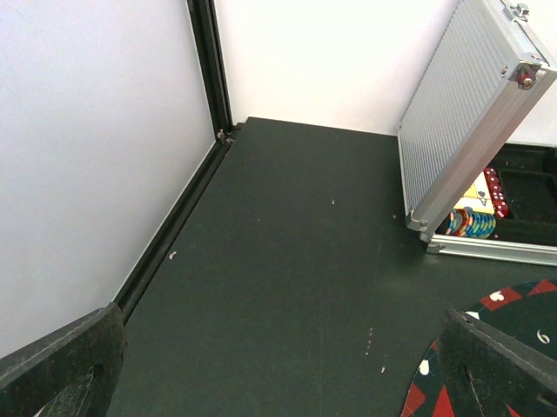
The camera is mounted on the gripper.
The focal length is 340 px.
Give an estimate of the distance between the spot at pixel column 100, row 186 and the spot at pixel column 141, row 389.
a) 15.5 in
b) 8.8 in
b

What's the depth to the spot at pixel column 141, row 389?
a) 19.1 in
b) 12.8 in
b

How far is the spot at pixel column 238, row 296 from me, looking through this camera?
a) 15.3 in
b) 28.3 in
a

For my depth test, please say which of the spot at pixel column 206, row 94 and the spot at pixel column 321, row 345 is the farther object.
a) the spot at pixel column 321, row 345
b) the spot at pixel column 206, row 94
b

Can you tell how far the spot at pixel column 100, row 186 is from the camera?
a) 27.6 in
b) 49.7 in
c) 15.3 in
c

